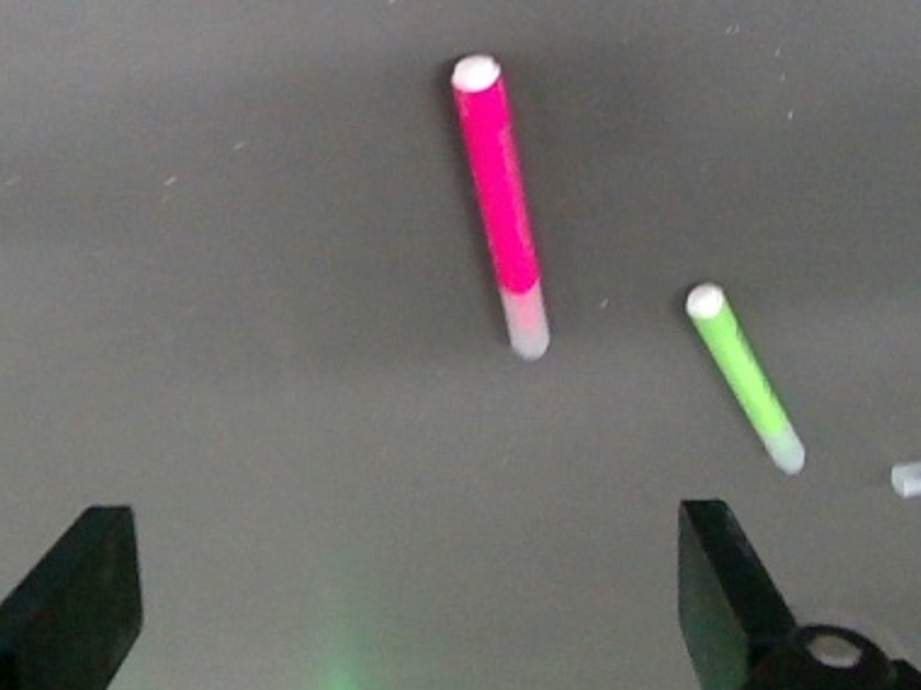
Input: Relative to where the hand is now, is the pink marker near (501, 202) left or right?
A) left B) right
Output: B
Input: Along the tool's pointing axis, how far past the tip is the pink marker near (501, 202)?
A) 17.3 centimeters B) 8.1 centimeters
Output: A
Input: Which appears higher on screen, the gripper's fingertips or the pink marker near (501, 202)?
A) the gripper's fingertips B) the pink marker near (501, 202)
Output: B
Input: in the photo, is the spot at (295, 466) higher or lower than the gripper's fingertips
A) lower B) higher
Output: B
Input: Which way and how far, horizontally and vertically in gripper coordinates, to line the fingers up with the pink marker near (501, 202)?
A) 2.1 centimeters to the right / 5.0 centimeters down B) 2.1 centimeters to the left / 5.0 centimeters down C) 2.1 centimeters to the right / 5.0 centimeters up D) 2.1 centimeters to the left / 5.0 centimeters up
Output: C
